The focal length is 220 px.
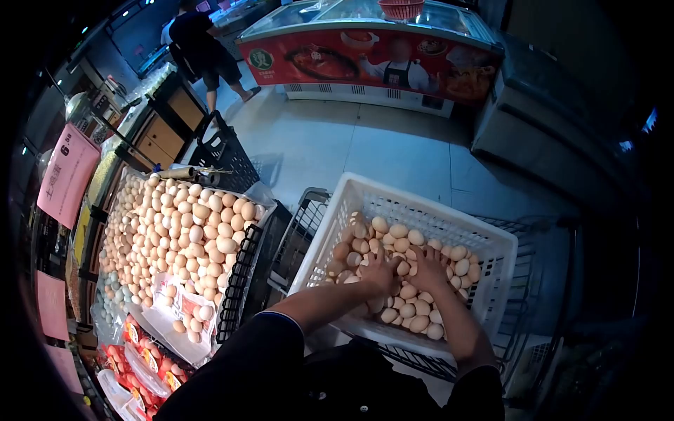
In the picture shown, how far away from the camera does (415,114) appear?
1675 millimetres

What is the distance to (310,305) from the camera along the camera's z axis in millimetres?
280

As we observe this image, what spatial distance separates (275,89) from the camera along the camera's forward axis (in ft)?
6.561

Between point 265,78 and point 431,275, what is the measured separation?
73.15 inches

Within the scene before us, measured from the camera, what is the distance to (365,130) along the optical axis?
165.7 cm

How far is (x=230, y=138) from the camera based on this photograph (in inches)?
41.63

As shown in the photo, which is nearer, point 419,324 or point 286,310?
point 286,310

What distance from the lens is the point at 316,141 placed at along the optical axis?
66.63 inches

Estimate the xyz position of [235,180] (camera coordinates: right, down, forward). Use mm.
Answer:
(-643, -146, 1213)

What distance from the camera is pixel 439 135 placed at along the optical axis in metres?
1.536

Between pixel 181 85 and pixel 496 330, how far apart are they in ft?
9.203

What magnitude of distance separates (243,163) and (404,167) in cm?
107.5

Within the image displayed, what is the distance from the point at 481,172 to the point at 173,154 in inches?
108.91

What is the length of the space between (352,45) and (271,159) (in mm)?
1064

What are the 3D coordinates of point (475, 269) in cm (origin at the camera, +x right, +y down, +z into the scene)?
(38.2, 18.6, 50.1)

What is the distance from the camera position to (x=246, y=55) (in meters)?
1.319

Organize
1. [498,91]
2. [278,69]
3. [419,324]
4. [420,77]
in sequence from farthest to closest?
1. [278,69]
2. [420,77]
3. [498,91]
4. [419,324]

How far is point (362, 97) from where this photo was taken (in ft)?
5.469

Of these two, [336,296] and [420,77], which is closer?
[336,296]

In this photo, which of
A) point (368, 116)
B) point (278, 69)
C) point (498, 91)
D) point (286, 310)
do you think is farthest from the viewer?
point (368, 116)

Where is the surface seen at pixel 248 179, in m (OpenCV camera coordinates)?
(-0.625, -0.169, 1.371)

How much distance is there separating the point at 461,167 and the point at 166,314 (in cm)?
186.1
